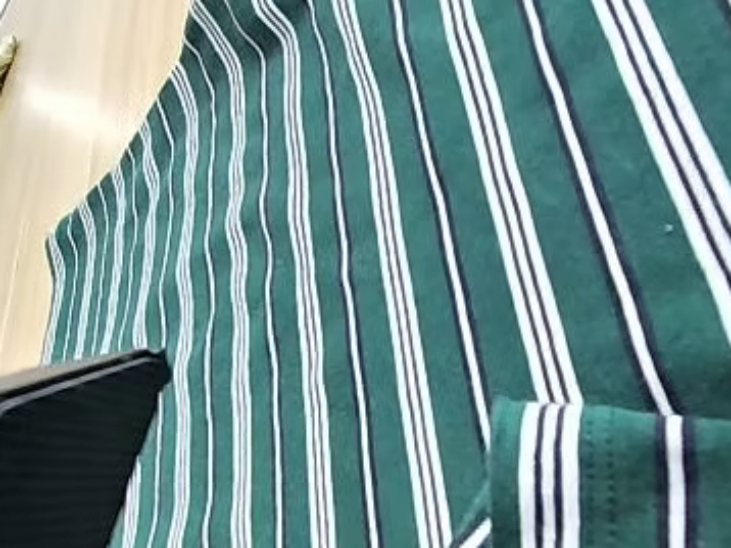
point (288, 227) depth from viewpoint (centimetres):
22.3
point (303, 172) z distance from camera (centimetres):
22.5
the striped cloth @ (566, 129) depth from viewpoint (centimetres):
14.0
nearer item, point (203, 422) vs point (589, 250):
point (589, 250)
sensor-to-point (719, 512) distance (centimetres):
9.3
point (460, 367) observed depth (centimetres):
14.6
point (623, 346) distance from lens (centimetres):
11.5
